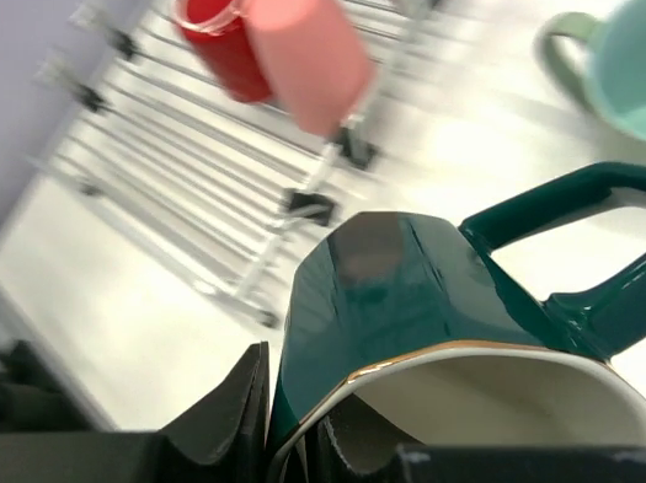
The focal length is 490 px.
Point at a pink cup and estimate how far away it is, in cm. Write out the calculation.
Pixel: (310, 52)
Edge pixels: (265, 74), (352, 25)
Span in the image = √((352 − 265)² + (74 − 25)²) = 100 px
True span ≈ 6.8 cm
Distance = focal length × true span ÷ span in the image = 490 × 6.8 ÷ 100 = 33.3 cm
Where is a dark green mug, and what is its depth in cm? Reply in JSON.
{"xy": [409, 322], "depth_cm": 9.2}
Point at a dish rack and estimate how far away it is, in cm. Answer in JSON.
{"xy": [203, 177], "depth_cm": 49.8}
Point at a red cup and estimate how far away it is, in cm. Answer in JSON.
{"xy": [209, 21], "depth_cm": 35.9}
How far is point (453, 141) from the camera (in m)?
0.396
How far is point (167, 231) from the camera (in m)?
0.499
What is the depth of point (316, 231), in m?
0.428
